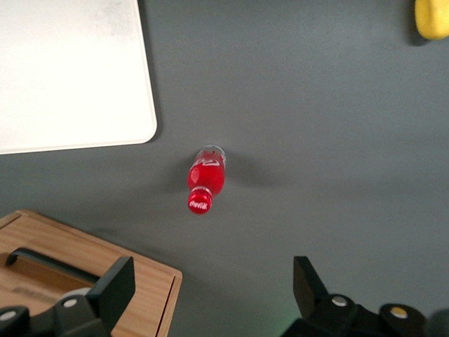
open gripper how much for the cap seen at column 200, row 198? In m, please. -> About 0.027 m.
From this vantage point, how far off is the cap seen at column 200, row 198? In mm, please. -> That's 311 mm.
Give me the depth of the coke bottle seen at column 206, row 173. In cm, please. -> Maybe 35.8 cm.
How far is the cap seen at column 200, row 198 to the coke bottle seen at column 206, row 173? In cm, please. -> roughly 5.4 cm
